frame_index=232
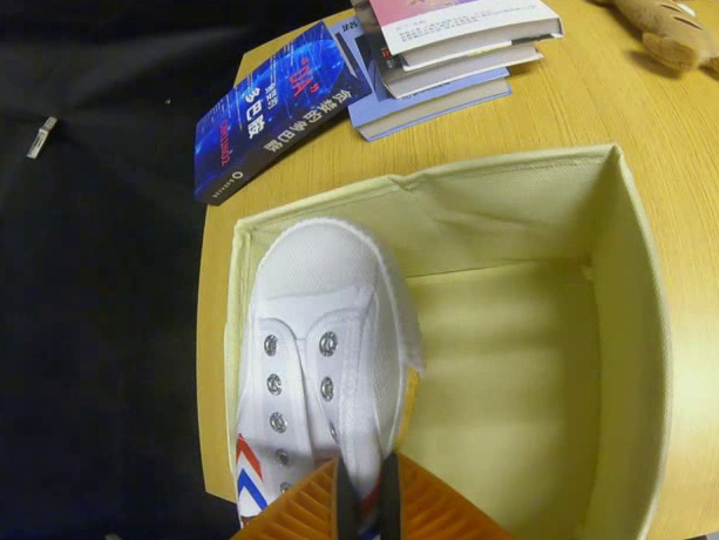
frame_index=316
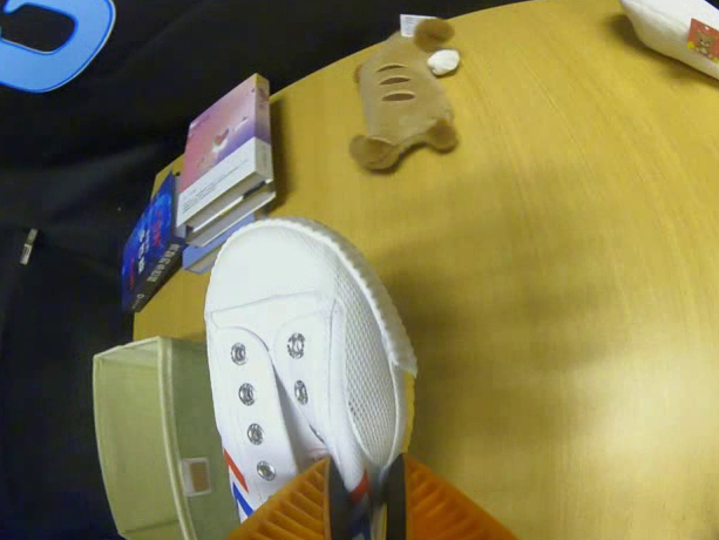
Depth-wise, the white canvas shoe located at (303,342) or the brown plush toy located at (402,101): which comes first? the white canvas shoe
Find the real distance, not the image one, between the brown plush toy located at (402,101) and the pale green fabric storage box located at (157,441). 563 millimetres
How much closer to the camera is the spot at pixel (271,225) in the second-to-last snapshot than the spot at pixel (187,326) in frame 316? 361 millimetres
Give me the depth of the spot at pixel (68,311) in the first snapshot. 596 millimetres
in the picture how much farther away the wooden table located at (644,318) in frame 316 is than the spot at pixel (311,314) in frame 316 108 millimetres
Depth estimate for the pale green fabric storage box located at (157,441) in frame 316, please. 415 millimetres
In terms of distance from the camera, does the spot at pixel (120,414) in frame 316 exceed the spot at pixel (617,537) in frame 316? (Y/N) Y
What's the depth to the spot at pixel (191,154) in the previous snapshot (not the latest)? 847 millimetres
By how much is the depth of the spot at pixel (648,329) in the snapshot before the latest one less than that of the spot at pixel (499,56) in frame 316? 265 millimetres
